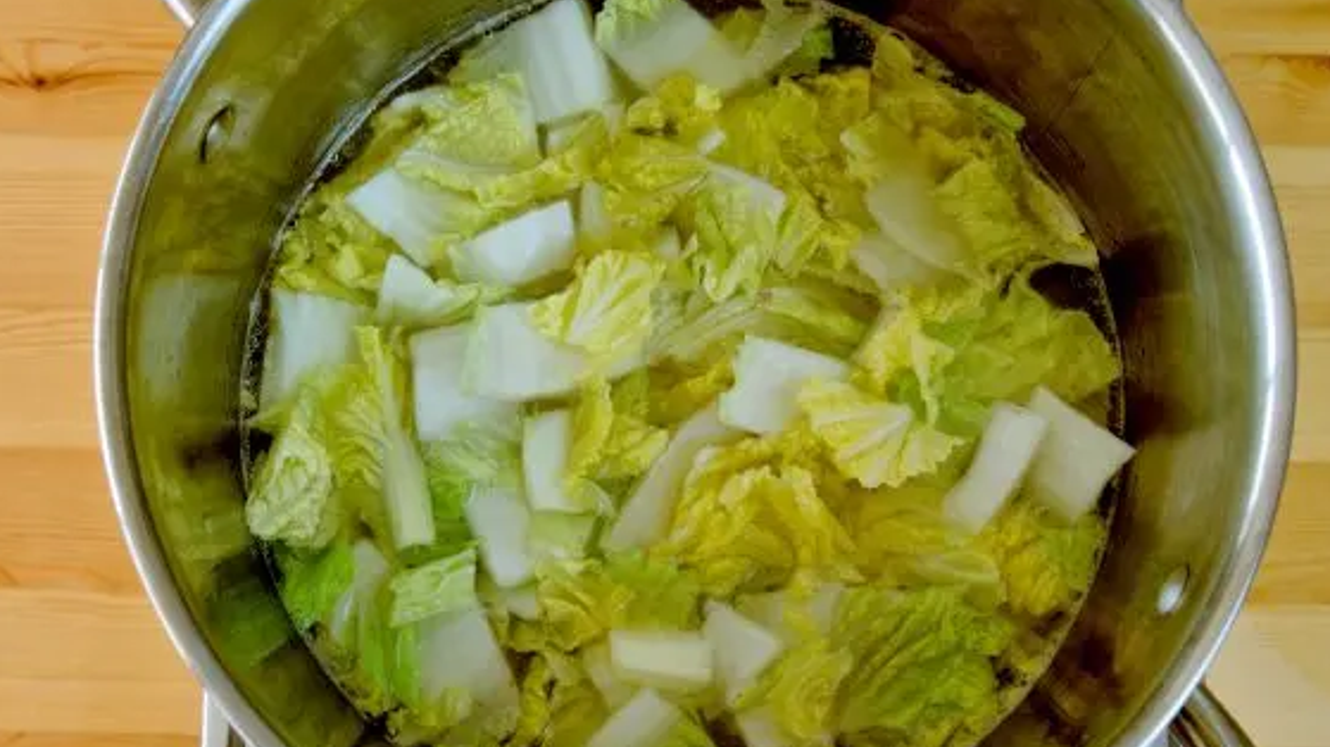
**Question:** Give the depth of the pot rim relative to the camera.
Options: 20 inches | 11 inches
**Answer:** 20 inches

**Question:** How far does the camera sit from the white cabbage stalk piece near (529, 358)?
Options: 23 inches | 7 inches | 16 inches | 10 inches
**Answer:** 23 inches

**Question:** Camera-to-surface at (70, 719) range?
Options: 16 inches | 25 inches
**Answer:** 25 inches

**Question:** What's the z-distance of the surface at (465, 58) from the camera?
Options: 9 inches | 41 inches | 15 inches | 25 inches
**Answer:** 25 inches

